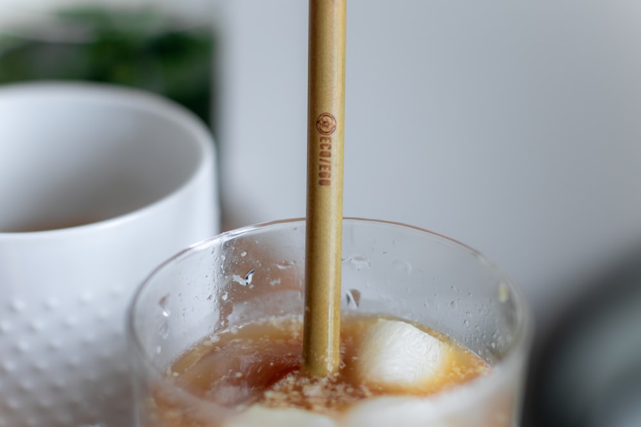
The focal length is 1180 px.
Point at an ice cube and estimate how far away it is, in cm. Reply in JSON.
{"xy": [400, 356], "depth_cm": 25.6}
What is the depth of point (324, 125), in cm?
24.0
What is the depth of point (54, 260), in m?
0.279
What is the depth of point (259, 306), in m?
0.282
